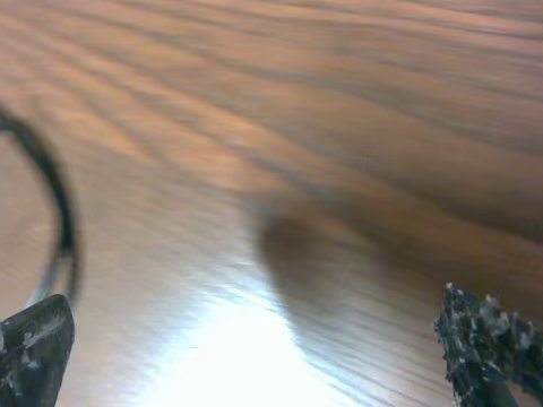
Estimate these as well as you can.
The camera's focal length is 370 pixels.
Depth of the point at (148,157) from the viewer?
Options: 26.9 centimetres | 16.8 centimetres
16.8 centimetres
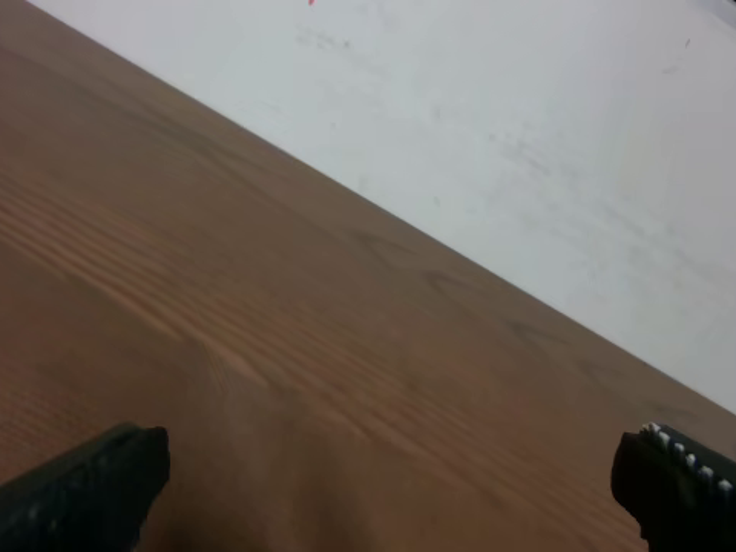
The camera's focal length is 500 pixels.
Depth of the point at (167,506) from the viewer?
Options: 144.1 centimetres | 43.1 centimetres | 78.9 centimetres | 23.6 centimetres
23.6 centimetres
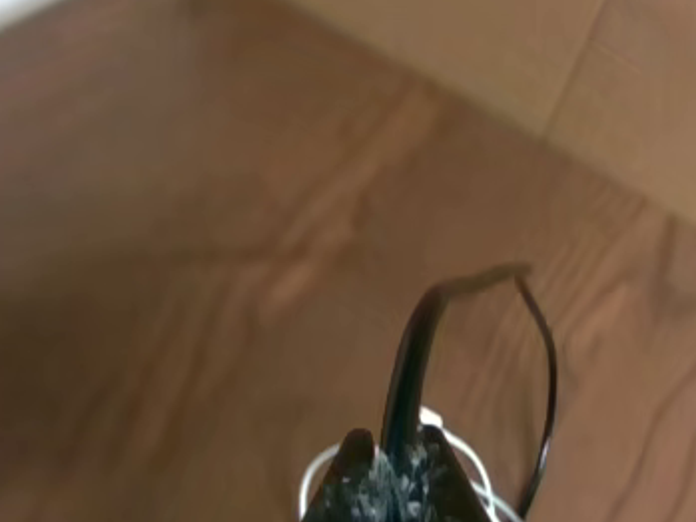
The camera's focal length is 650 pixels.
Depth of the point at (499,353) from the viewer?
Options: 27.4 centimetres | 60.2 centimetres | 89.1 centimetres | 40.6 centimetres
40.6 centimetres
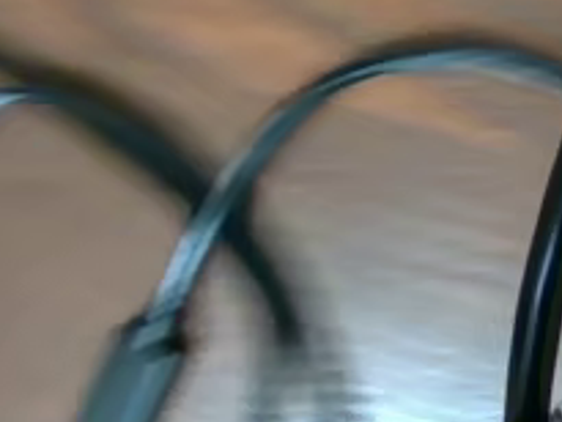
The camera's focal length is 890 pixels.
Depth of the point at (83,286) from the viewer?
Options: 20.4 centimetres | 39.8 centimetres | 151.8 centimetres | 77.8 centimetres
20.4 centimetres
